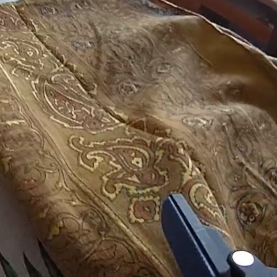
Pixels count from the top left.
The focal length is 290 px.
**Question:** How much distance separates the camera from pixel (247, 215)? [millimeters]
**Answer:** Depth: 170 mm.

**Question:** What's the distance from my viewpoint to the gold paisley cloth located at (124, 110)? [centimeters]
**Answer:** About 20.6 cm from the camera.

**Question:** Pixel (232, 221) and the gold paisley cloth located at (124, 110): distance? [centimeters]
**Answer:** Approximately 10.5 cm.

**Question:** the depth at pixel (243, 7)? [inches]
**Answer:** I'd say 46.1 in.

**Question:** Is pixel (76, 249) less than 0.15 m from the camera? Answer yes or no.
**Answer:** Yes.

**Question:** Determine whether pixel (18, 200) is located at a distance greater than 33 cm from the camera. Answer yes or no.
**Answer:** No.

